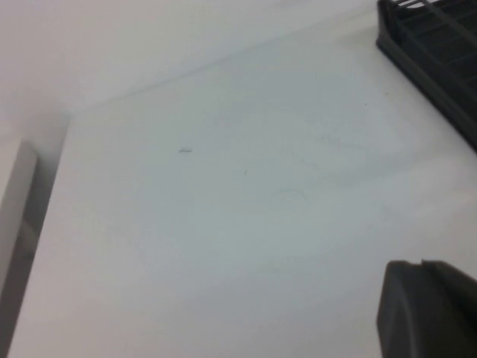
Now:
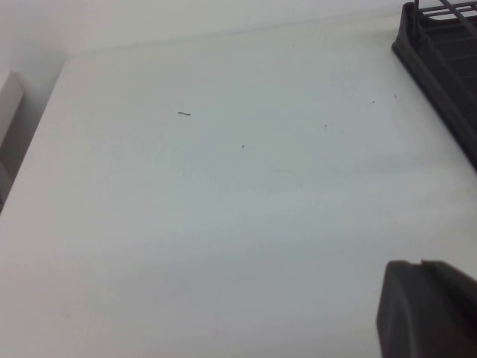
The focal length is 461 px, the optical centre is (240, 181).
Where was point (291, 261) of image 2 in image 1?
[307, 279]
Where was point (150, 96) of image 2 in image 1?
[152, 139]
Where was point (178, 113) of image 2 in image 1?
[180, 151]
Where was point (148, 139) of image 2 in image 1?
[156, 183]
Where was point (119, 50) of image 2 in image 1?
[117, 100]
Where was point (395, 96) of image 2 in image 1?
[386, 93]
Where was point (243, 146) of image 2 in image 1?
[245, 173]
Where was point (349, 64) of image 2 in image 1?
[336, 69]
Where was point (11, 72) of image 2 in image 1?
[22, 141]
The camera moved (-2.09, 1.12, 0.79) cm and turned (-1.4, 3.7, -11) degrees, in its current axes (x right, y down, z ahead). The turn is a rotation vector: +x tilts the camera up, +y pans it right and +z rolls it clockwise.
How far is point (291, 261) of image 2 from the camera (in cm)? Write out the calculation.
Match in image 1: (307, 279)
Lens distortion: small
Corrected for the turn = (307, 279) rotated by (1.4, -3.7, 11) degrees = (258, 275)
Parallax in x = 258 - 291 = -33 px
Pixels from centre = 258 - 240 = 18 px
Depth = (focal length · move right - pixels from centre · move ahead) / parallax = (461 · (-2.09) - 18 · 0.79) / (-33) = (-963.49 - 14.22) / (-33) = -977.71 / (-33) = 29.6 cm
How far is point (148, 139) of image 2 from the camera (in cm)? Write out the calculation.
Match in image 1: (156, 183)
Lens distortion: small
Corrected for the turn = (156, 183) rotated by (1.4, -3.7, 11) degrees = (127, 153)
Parallax in x = 127 - 148 = -21 px
Pixels from centre = 127 - 240 = -113 px
Depth = (focal length · move right - pixels from centre · move ahead) / parallax = (461 · (-2.09) - (-113) · 0.79) / (-21) = (-963.49 - (-89.27)) / (-21) = -874.22 / (-21) = 41.6 cm
